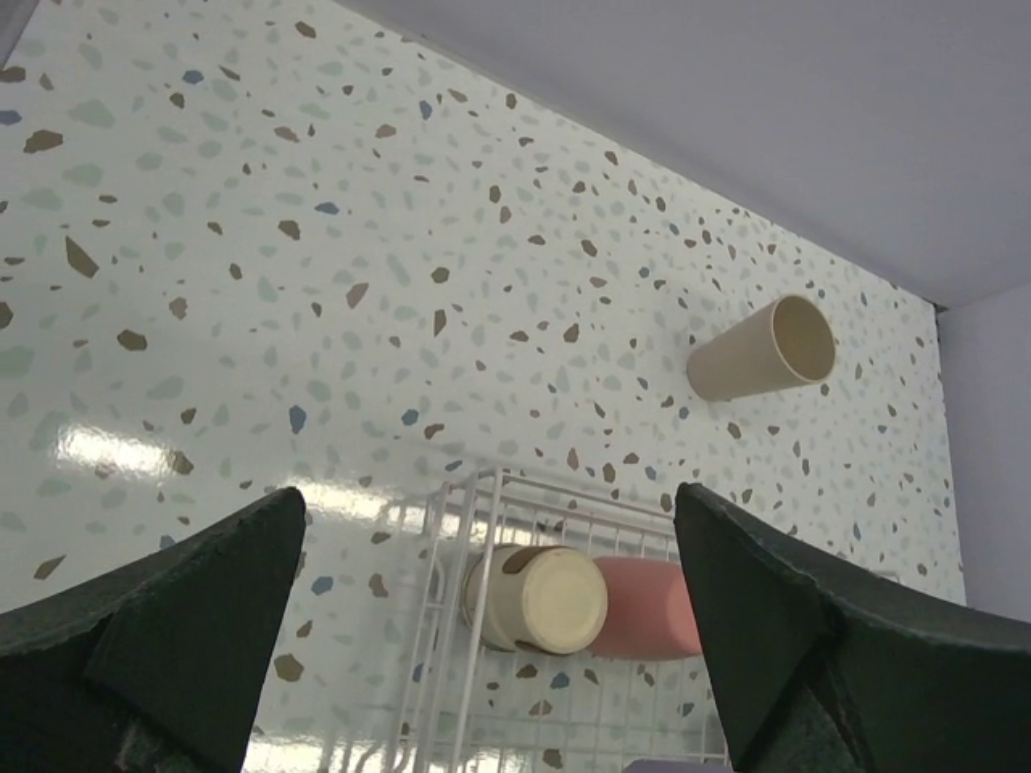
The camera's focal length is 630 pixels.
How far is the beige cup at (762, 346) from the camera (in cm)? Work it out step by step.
Real size ≈ 13.9 cm
Edges: (688, 360), (831, 334)
Apparent size = √((831 − 688)² + (360 − 334)²) = 145 px
Depth = focal length × real size / apparent size = 630 × 13.9 / 145 = 60.4 cm
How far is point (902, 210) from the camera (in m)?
0.782
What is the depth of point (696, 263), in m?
0.724
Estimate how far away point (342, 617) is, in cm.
45.3
